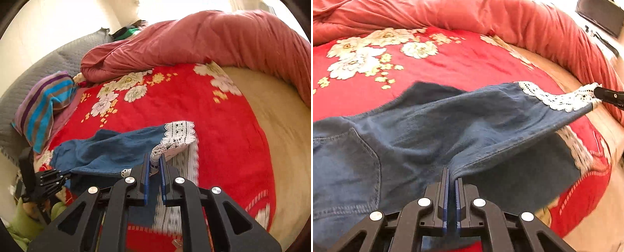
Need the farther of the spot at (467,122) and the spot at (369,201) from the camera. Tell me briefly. The spot at (467,122) is further.
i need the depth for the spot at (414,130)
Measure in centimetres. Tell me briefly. Roughly 16.9 cm from the viewpoint.
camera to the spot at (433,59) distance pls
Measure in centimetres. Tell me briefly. 35.3 cm, roughly.
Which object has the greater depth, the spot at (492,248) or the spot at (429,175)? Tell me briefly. The more distant is the spot at (429,175).
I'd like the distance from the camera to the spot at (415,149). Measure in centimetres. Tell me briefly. The camera is 15.6 cm from the spot at (415,149).
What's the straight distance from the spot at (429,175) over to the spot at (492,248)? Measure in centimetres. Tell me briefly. Just about 10.8 cm.
